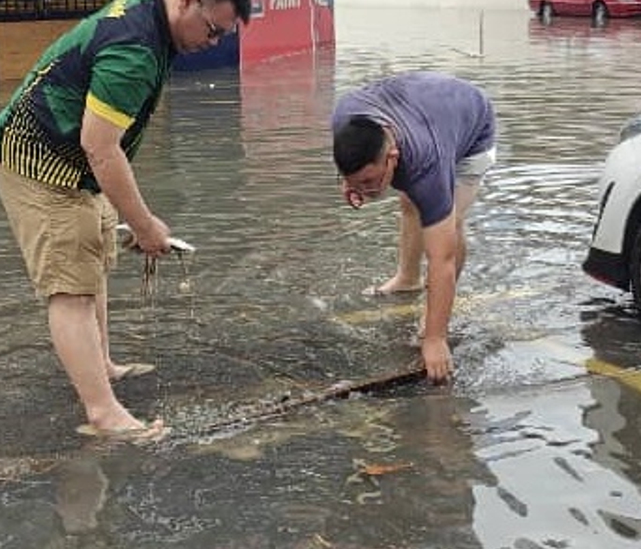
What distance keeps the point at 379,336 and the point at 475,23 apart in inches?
1237

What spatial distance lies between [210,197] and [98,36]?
544 cm

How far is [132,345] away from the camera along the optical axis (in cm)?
595

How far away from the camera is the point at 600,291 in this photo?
663cm

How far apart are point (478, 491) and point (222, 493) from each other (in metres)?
0.82

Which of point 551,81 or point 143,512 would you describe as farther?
point 551,81

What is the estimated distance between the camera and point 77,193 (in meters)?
4.64

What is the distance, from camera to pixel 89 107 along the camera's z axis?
4228 millimetres

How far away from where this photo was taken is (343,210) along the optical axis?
9.07 m

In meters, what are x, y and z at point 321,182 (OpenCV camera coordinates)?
(0.01, -0.71, 10.26)

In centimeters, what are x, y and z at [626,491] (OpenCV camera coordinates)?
(97, 69, 412)

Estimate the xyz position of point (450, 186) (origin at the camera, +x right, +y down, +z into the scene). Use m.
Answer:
(0.47, -0.32, 4.76)

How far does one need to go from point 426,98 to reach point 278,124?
30.0ft

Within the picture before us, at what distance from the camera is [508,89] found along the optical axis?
1733cm

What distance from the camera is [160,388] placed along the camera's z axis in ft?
17.5

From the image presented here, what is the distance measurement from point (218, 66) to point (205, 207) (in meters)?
13.6

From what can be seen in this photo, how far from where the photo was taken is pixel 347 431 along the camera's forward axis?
473cm

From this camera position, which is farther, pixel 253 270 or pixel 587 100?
pixel 587 100

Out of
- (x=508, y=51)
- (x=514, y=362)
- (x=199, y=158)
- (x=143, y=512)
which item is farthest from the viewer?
(x=508, y=51)

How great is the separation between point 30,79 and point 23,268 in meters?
3.11

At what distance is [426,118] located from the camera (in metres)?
4.90

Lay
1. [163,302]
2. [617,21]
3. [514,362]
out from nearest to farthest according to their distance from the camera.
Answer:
[514,362] → [163,302] → [617,21]

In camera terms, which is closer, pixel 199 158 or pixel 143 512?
pixel 143 512
